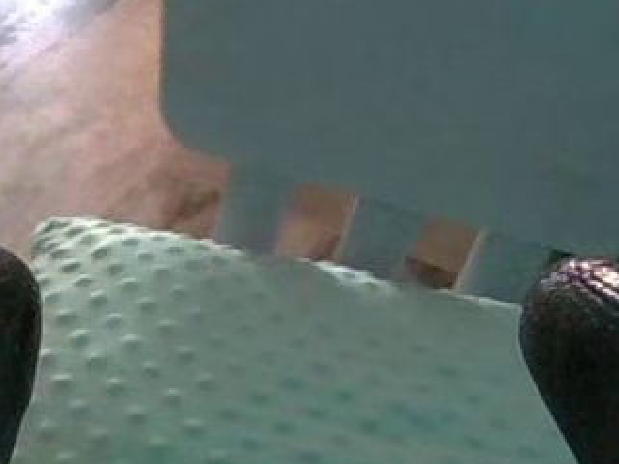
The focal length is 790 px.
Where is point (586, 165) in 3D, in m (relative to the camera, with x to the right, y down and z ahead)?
(0.176, -0.042, 0.521)

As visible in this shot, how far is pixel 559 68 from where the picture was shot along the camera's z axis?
1.594ft

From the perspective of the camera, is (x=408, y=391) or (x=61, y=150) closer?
(x=408, y=391)

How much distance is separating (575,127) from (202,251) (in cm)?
24.5

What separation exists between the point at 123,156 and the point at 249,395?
2.697 feet

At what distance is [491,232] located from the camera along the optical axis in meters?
0.556

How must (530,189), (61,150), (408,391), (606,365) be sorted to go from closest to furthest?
1. (606,365)
2. (408,391)
3. (530,189)
4. (61,150)

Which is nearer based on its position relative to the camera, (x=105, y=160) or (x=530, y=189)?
(x=530, y=189)

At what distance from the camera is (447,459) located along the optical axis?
1.355 feet

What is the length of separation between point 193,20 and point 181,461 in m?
0.258

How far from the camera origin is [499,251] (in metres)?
0.564

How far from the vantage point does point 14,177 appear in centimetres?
108.8

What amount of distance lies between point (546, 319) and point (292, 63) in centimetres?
40.7

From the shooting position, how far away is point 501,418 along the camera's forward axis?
0.441m

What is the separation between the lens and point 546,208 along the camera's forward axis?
54.1 centimetres

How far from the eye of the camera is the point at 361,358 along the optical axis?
451mm

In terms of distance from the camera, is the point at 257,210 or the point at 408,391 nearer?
the point at 408,391

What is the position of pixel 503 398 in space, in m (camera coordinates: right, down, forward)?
(0.108, 0.094, 0.453)

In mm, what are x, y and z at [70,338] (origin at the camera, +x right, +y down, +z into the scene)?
(-132, 59, 428)

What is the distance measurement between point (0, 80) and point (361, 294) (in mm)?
933

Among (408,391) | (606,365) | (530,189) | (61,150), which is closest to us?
(606,365)

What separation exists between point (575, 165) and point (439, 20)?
0.134 meters

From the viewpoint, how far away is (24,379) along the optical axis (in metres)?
0.095
